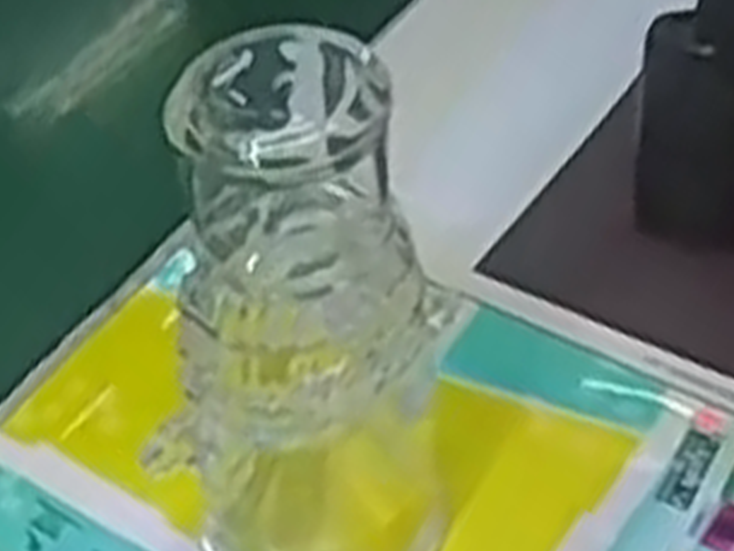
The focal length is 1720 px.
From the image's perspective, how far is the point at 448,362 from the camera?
0.587 meters

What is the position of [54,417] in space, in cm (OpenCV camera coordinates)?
(-10.4, 4.7, 56.9)

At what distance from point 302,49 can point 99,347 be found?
0.647ft

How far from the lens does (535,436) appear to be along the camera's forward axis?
0.562 m

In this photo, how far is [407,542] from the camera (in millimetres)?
529

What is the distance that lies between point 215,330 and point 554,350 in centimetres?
17.3

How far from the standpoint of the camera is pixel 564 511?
0.541 meters

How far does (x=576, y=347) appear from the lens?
0.578m

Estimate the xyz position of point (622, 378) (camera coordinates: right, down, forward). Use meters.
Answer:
(0.083, 0.034, 0.564)

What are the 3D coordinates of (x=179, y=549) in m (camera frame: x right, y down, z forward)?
(-0.058, 0.085, 0.531)

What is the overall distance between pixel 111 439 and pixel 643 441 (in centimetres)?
17.2

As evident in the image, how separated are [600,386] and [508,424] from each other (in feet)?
0.106

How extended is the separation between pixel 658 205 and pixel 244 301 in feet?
0.713

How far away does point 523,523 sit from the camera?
54.3 cm

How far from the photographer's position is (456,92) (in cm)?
72.0

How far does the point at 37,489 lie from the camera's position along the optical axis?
548mm

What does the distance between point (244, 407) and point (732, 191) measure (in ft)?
0.714

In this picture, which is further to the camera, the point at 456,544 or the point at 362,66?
the point at 456,544

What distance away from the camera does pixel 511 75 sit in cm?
72.7
